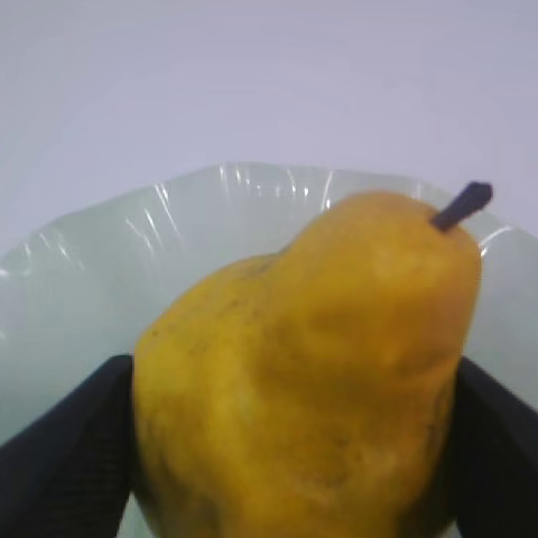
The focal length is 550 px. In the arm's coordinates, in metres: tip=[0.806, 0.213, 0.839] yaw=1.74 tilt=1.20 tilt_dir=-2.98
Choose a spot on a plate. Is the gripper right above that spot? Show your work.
Plate: pixel (70, 299)
Spot straight below the gripper: (283, 532)
Offset right in the image ≈ -0.072 m
Offset up in the image ≈ 0.058 m
Image right, in the arm's axes = (cos(yaw), sin(yaw)) = (cos(1.74), sin(1.74)) = (-0.168, 0.986)
Image up, in the arm's axes = (-sin(yaw), cos(yaw)) = (-0.986, -0.168)
Move = offset right × image right + offset up × image up = -0.072 × (-0.168, 0.986) + 0.058 × (-0.986, -0.168) = (-0.045, -0.081) m
Target = tip + move = (0.806, 0.213) + (-0.045, -0.081) = (0.761, 0.132) m
Distance to move = √((-0.045)² + (-0.081)²) = 0.093 m
Lined up (within 0.02 m)? 0.093 ≥ 0.02, so no
